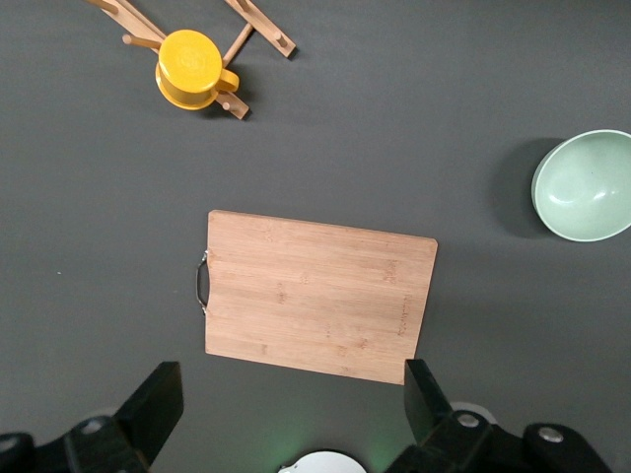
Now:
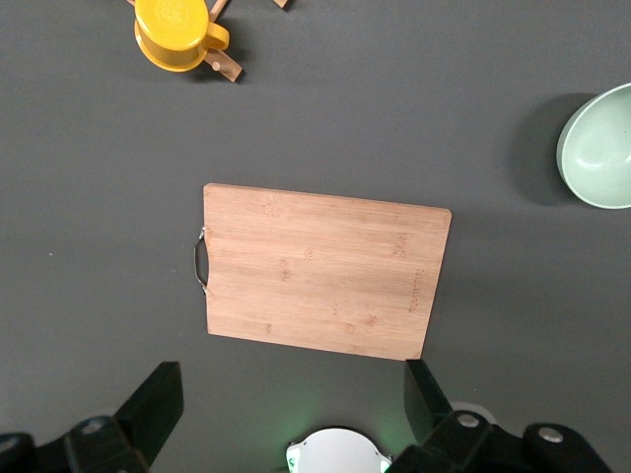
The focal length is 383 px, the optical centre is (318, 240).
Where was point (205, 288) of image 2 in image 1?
[205, 308]
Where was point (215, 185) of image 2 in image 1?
[219, 212]
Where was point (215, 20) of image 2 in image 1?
[226, 65]
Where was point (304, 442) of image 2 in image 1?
[294, 466]
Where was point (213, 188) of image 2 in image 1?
[217, 215]
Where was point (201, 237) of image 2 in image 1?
[204, 260]
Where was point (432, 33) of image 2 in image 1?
[419, 83]
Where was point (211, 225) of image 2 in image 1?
[214, 248]
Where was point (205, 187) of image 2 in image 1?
[210, 213]
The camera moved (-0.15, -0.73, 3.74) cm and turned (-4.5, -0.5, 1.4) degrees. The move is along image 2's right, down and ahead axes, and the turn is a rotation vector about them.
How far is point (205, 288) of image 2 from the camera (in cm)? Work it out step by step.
In image 1: (205, 308)
Lens distortion: small
Corrected for the turn = (205, 308) rotated by (4.5, 0.5, -1.4) degrees = (211, 280)
Shift in y = 280 - 288 = -8 px, too small to triangulate
Depth by eye ≈ 57.6 cm
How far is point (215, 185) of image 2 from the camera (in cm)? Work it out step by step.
In image 1: (219, 212)
Lens distortion: small
Corrected for the turn = (219, 212) rotated by (4.5, 0.5, -1.4) degrees = (221, 184)
Shift in x = 221 - 215 = 6 px, too small to triangulate
Depth by eye ≈ 51.7 cm
